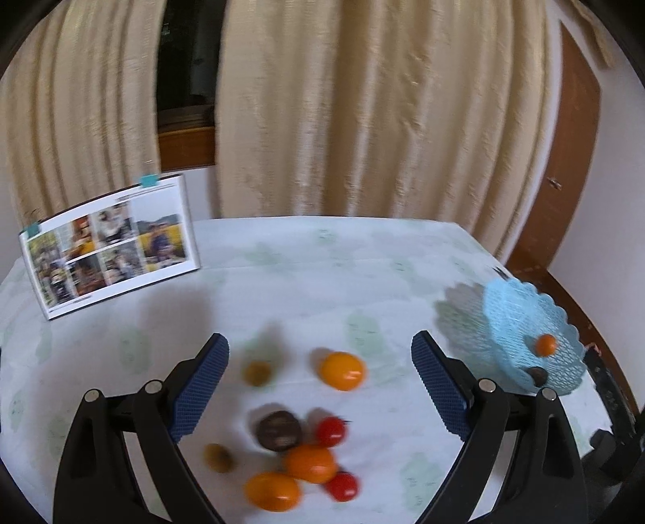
Roughly how far is point 262,356 from point 300,219 in the actual scene, in millimeters? Leave out the unit. Answer: 268
depth of point 245,362
I need it in millimeters. Leave out the unit. Answer: 233
For point 262,356 and point 320,425, which is farther from the camera? Answer: point 262,356
From this vantage point, how far off is point 257,292, in millimeters? Leave out the unit. Answer: 318
Estimate how far from the lens point 256,429 is. I need it in millimeters. Leave out the unit. Answer: 164
Along the viewing direction, how far away is point 300,219, in millimeters? Leave out the unit. Answer: 441
